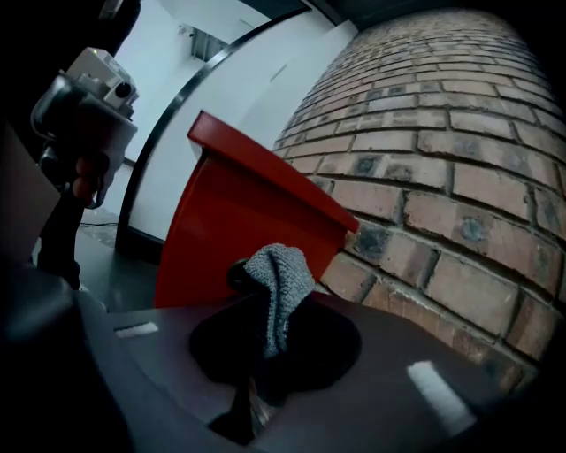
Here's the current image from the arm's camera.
distance from the red fire extinguisher box @ (231, 221) to the point at (385, 182): 8.2 in
the point at (385, 182) farther than the red fire extinguisher box @ (231, 221) by: 3.0 in
the point at (180, 253) depth from viewpoint: 3.0 in
depth reading for the point at (331, 293): 6.8 in
depth separation the point at (239, 248) to the point at (382, 190): 2.4 in
depth to the point at (314, 258): 6.2 in
depth to the point at (248, 130): 22.1 in
